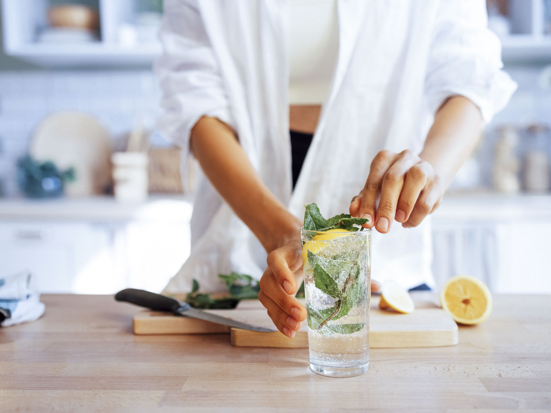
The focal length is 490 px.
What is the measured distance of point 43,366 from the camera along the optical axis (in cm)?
70

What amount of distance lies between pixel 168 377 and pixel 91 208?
68.6 inches

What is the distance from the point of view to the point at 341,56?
41.4 inches

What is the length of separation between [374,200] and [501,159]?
2151mm

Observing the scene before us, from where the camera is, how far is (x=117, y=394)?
0.61 metres

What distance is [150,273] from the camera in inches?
88.0

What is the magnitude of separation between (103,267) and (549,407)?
6.53ft

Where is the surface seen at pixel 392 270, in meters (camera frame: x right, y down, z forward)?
(0.26, 0.15, 1.10)

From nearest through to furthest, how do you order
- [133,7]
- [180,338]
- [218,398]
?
[218,398]
[180,338]
[133,7]

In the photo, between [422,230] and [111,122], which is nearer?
[422,230]

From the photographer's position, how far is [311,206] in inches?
25.4

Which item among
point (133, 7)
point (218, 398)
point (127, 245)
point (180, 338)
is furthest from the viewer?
point (133, 7)

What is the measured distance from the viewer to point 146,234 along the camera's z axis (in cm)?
222

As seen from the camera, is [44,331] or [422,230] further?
[422,230]

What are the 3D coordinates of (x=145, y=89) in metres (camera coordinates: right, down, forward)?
(-0.74, -0.67, 2.77)

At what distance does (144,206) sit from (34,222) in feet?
1.66

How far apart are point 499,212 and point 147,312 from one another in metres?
1.70

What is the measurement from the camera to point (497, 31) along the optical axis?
2.37 m

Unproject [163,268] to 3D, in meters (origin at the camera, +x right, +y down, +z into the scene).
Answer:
(-0.51, 0.28, 2.23)

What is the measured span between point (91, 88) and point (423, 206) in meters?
2.50

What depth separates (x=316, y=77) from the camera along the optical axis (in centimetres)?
118

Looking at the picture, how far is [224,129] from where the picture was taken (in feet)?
3.52
